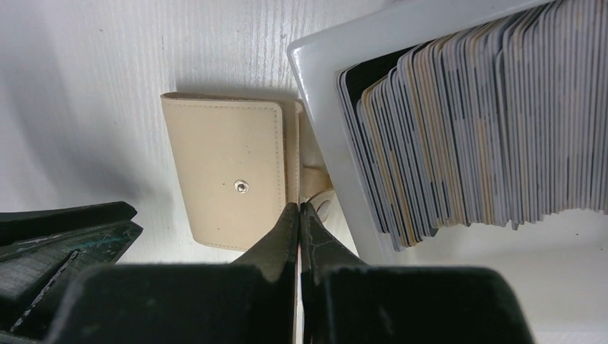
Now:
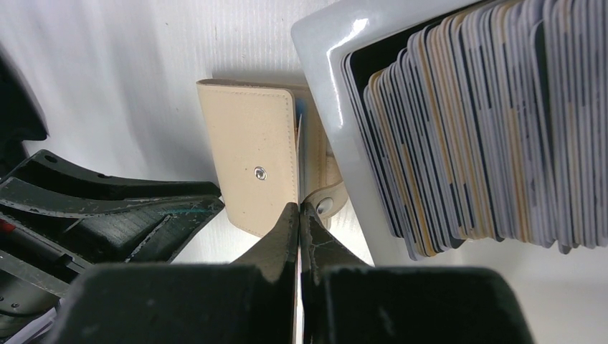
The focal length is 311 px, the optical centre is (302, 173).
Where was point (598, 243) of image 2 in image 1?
[539, 218]
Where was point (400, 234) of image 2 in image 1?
[386, 230]
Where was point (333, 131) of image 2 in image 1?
[324, 141]
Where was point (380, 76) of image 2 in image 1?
[372, 92]
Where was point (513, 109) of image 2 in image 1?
[481, 119]
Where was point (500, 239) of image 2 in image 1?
[469, 224]
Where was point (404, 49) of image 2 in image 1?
[393, 69]
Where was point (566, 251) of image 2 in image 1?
[516, 228]
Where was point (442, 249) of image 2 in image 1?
[421, 238]
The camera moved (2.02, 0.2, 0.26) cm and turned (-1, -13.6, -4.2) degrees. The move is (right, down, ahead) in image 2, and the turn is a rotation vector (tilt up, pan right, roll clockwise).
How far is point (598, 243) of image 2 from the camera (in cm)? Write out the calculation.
Same point in image 1: (539, 218)
Lens distortion: small
Corrected for the turn = (539, 218) rotated by (1, 13.6, 4.2) degrees = (678, 248)
Shift in x = 678 − 598 = 80 px
Pixels from centre = 678 − 302 = 376 px
Depth = (focal length × move right − pixels from centre × move ahead) ÷ shift = (311 × 2.02 − 376 × 0.26) ÷ 80 = (628.22 − 97.76) ÷ 80 = 530.46 ÷ 80 = 6.6 cm
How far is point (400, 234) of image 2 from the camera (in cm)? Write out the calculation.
Same point in image 1: (386, 230)
Lens distortion: small
Corrected for the turn = (386, 230) rotated by (1, 13.6, 4.2) degrees = (467, 239)
Shift in x = 467 − 400 = 67 px
Pixels from centre = 467 − 302 = 165 px
Depth = (focal length × move right − pixels from centre × move ahead) ÷ shift = (311 × 2.02 − 165 × 0.26) ÷ 67 = (628.22 − 42.9) ÷ 67 = 585.32 ÷ 67 = 8.7 cm
